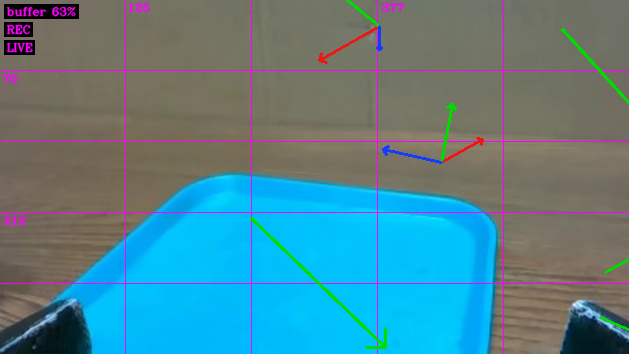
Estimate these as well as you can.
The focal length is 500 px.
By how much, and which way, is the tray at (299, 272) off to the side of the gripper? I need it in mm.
20 to the left

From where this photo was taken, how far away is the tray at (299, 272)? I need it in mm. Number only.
390

